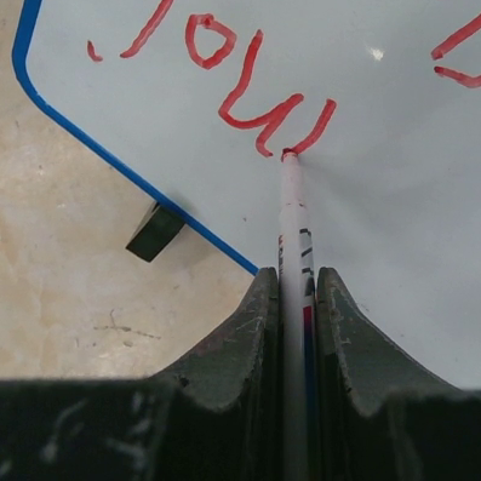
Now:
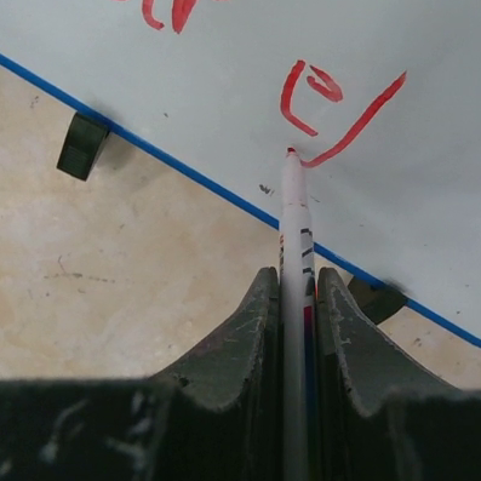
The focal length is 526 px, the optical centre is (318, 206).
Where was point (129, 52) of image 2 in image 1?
[240, 149]
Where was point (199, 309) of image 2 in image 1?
hidden
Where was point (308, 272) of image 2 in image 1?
on the gripper
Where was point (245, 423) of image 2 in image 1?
on the gripper
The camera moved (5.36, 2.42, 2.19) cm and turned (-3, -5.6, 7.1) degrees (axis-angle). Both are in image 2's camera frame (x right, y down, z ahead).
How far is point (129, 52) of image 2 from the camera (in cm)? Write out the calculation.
Same point in image 1: (240, 149)
Lens distortion: small
With the camera's turn undone = (240, 149) rotated by (3, 5.6, -7.1) degrees = (283, 129)
Parallax in x = 283 - 129 = 154 px
Pixels from centre = 283 - 318 = -35 px
Depth = (focal length × move right - pixels from centre × move ahead) / parallax = (526 × 5.36 - (-35) × 2.19) / 154 = (2819.36 - (-76.65)) / 154 = 2896.01 / 154 = 18.8 cm
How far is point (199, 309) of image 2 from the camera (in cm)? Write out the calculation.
Same point in image 1: hidden, so can't triangulate
Depth by eye ≈ 26.0 cm
